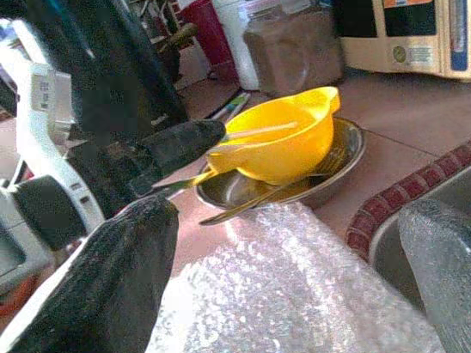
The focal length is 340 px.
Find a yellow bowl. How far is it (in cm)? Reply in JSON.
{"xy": [278, 156], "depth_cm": 28.2}
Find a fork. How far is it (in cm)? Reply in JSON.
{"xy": [333, 161], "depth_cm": 31.3}
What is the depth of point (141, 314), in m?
0.072
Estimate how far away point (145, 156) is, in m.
0.235
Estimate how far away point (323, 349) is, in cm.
16.5
